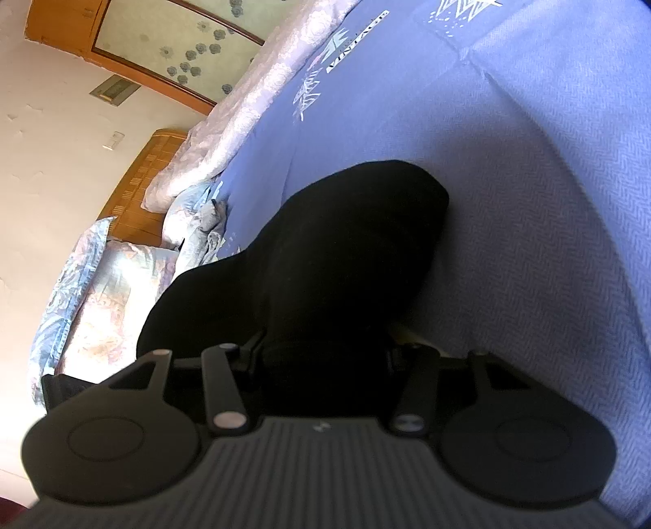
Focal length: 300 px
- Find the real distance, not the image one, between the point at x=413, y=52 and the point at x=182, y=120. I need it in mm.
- Approximately 2200 mm.
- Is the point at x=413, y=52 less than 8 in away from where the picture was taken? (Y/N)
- N
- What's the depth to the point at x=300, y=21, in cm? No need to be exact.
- Around 74 cm.
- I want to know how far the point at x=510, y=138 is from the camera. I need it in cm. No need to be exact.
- Depth: 15 cm.
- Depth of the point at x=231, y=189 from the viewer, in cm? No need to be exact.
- Its depth is about 81 cm.
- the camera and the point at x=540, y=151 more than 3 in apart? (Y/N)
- Y
